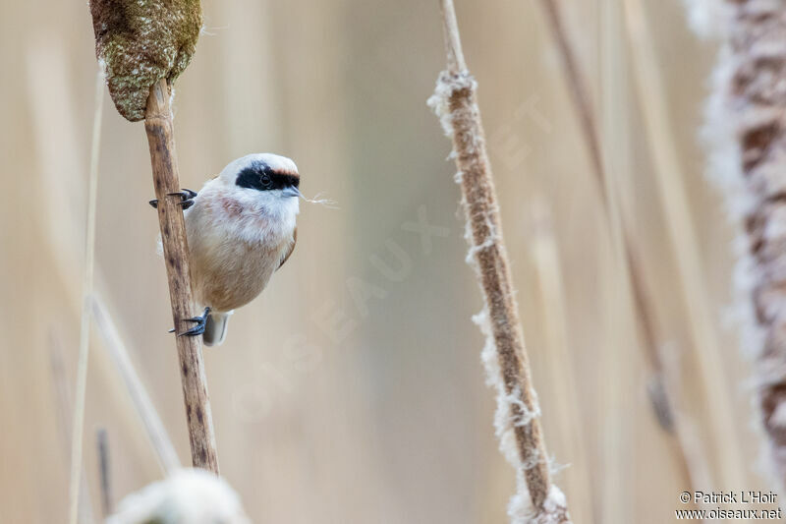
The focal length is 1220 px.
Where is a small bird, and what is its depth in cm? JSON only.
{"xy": [239, 236], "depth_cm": 49.8}
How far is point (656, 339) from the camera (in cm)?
41.8
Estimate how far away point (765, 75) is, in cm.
35.3
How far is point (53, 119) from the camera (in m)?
0.546
